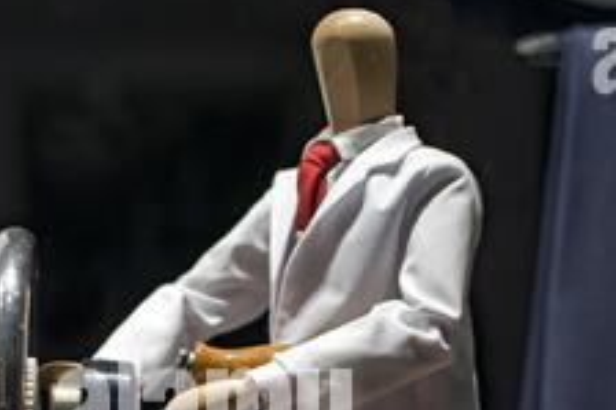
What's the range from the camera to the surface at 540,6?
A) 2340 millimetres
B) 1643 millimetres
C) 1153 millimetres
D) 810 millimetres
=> C
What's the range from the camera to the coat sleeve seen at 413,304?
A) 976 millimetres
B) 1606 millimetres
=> A
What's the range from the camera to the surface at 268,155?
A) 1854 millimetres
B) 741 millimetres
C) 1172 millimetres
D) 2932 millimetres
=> C
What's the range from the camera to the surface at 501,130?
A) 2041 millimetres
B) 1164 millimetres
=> B
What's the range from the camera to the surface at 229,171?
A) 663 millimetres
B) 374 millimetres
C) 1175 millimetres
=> C
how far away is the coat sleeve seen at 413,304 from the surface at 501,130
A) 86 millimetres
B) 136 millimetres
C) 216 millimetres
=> C
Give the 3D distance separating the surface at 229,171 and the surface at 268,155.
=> 19 millimetres.
